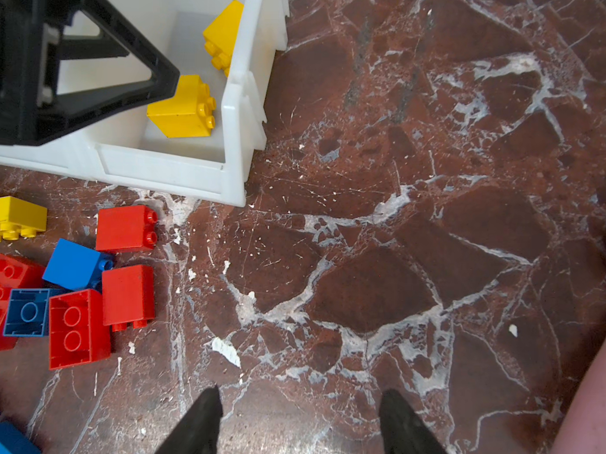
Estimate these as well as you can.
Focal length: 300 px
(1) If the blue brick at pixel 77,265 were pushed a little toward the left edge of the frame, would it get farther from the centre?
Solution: yes
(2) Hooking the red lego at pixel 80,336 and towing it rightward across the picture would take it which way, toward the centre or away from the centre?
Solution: toward the centre
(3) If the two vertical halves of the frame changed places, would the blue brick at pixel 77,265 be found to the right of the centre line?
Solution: yes
